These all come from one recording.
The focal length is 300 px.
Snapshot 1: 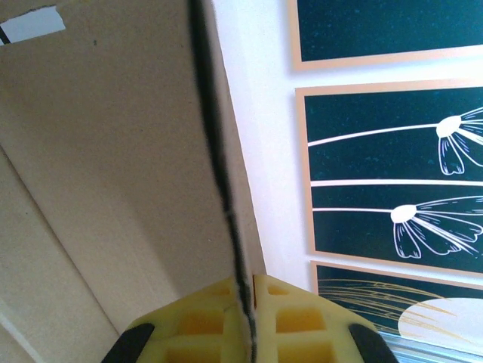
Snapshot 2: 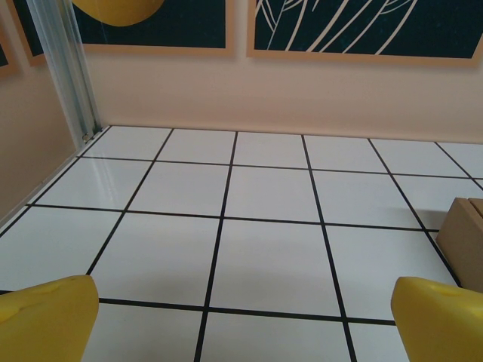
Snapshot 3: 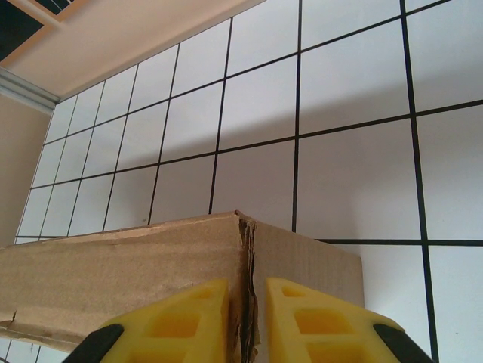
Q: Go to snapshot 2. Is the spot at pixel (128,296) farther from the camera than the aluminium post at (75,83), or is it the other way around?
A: The aluminium post at (75,83)
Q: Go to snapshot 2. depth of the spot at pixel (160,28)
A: About 0.425 metres
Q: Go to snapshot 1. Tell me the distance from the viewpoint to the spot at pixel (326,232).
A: About 0.522 metres
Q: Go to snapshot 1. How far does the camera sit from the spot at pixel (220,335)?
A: About 0.064 metres
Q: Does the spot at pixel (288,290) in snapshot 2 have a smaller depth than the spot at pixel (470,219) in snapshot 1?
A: Yes
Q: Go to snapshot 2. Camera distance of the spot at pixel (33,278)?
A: About 0.233 metres
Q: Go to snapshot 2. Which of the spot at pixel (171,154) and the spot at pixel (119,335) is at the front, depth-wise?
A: The spot at pixel (119,335)
